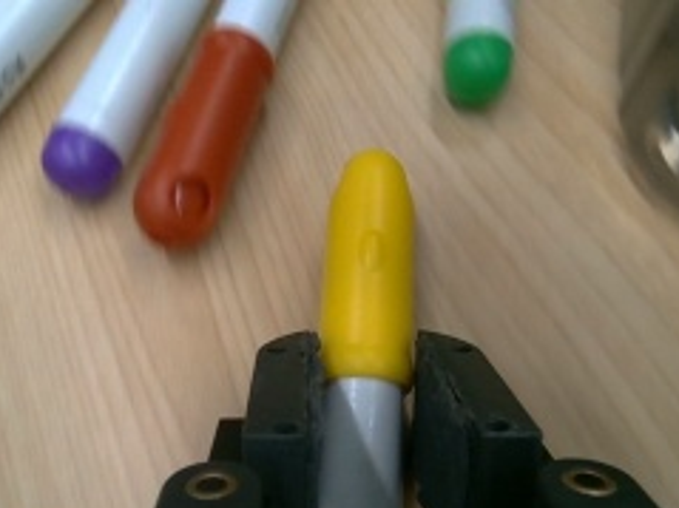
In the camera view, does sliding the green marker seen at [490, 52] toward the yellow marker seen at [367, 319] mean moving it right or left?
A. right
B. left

B

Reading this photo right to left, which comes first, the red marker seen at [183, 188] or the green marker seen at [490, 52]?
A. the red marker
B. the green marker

B

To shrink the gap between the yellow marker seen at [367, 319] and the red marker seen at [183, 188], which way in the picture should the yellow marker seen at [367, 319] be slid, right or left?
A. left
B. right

A

